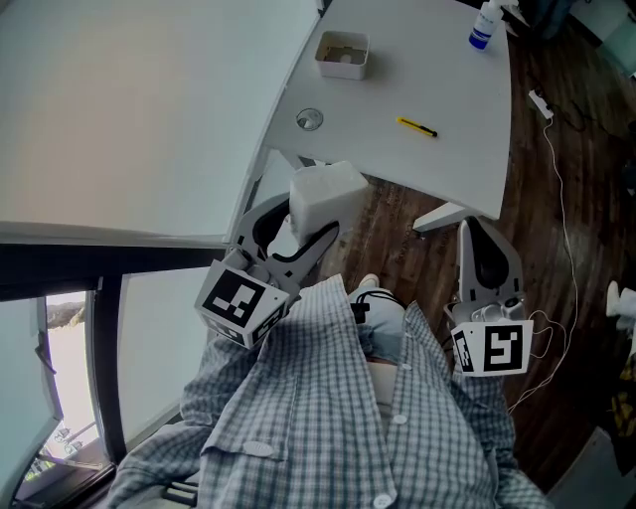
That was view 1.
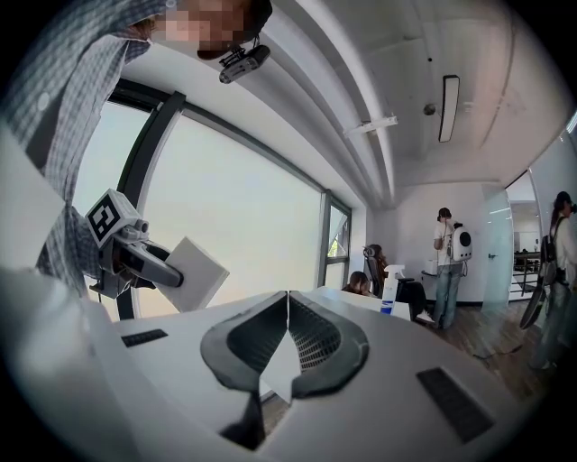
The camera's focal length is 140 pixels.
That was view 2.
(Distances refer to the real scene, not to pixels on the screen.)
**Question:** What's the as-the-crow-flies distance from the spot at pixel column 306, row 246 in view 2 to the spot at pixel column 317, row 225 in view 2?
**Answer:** Roughly 0.33 m.

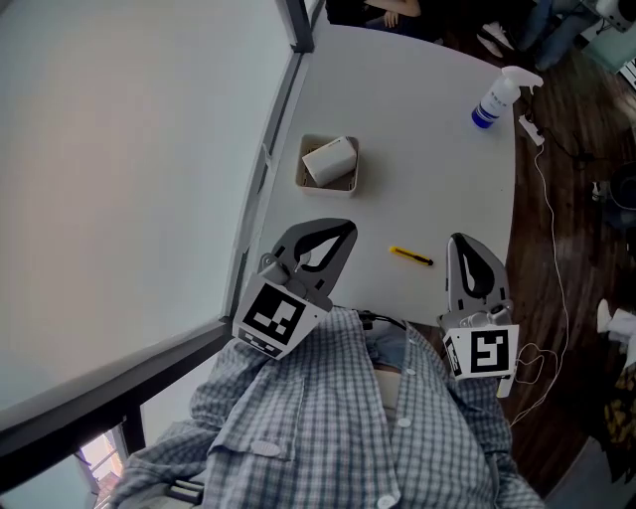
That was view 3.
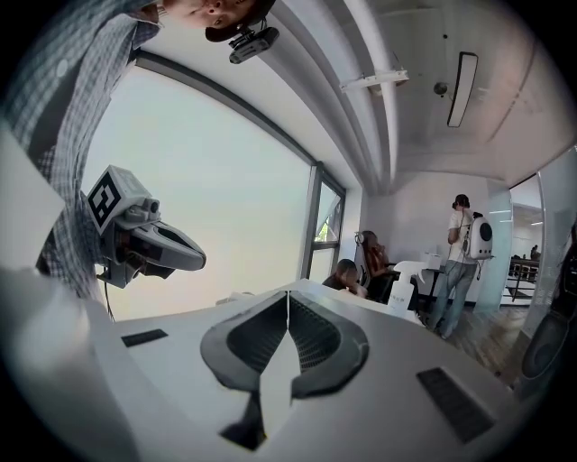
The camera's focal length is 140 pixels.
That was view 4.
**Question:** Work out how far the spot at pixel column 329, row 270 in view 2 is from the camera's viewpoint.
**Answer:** Maybe 1.88 m.

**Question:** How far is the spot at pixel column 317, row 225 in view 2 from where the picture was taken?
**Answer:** Depth: 1.63 m.

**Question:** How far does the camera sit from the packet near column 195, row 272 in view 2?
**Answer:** About 0.17 m from the camera.

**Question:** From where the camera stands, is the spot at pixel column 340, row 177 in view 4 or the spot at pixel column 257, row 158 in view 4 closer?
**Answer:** That's the spot at pixel column 257, row 158 in view 4.

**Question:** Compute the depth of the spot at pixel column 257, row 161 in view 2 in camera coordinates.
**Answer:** Roughly 1.03 m.

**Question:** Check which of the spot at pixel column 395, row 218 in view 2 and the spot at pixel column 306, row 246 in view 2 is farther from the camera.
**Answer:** The spot at pixel column 395, row 218 in view 2 is more distant.

